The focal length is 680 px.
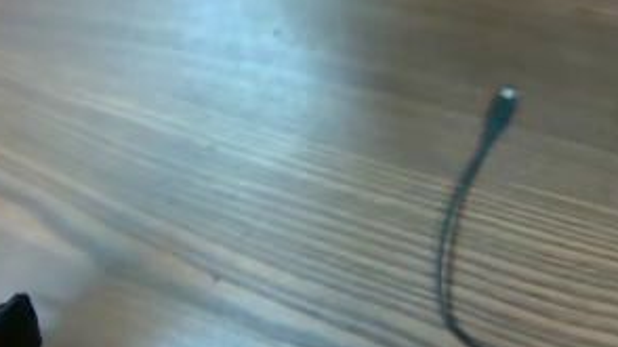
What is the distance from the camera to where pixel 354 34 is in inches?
19.68

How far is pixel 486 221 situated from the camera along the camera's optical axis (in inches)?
17.62

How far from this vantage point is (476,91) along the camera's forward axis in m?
0.458

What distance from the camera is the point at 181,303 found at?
53.3 cm

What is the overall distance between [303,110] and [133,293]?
0.637ft

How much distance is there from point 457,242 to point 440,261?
0.017 metres

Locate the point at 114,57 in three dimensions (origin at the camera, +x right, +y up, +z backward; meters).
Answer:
(-0.164, 0.099, -0.587)

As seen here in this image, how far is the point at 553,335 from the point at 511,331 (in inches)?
1.01

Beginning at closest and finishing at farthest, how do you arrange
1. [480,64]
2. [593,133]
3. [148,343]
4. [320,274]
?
[593,133]
[480,64]
[320,274]
[148,343]

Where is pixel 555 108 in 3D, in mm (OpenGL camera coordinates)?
(163, 43, -435)

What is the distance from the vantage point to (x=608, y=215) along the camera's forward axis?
1.367 ft

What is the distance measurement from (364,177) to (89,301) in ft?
0.808

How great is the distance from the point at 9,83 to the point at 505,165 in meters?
0.447

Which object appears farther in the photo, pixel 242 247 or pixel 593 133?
pixel 242 247

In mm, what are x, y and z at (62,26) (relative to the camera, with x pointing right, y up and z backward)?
(-219, 132, -615)

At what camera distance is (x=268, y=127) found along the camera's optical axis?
52.0cm

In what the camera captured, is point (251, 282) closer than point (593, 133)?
No

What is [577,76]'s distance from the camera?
1.417ft

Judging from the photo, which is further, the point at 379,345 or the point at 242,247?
the point at 242,247

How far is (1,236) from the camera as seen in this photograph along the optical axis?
0.612 meters

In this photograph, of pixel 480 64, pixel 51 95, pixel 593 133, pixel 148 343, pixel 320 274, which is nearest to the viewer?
pixel 593 133

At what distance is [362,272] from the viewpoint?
0.479m

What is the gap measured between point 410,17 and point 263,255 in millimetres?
203
